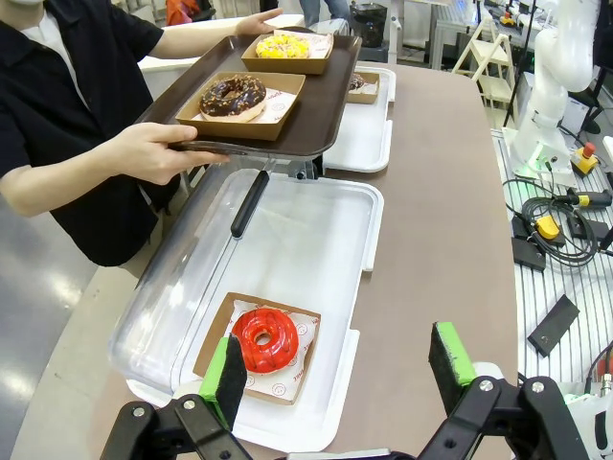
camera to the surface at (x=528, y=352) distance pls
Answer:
The camera is 55.8 centimetres from the surface at (x=528, y=352).
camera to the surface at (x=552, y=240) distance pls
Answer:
The camera is 68.5 centimetres from the surface at (x=552, y=240).
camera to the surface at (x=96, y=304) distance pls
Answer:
The camera is 152.8 centimetres from the surface at (x=96, y=304).
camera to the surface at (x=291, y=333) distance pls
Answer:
The camera is 44.6 centimetres from the surface at (x=291, y=333).
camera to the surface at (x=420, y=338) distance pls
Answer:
The camera is 46.3 centimetres from the surface at (x=420, y=338).
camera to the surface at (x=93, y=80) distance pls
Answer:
The camera is 47.5 centimetres from the surface at (x=93, y=80).
